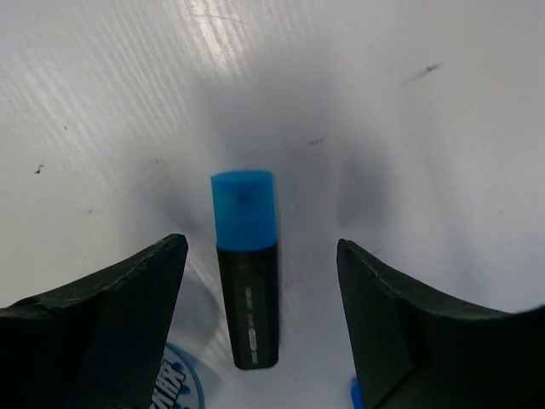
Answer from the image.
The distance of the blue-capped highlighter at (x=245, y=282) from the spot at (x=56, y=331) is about 9 centimeters.
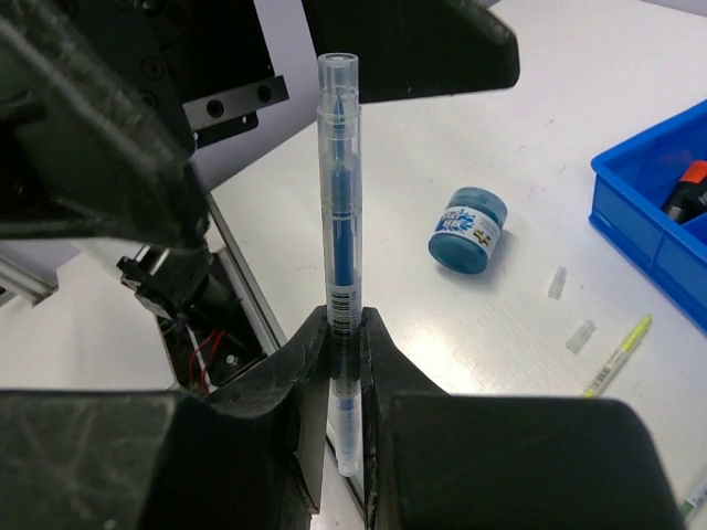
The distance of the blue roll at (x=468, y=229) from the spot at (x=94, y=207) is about 38 centimeters.
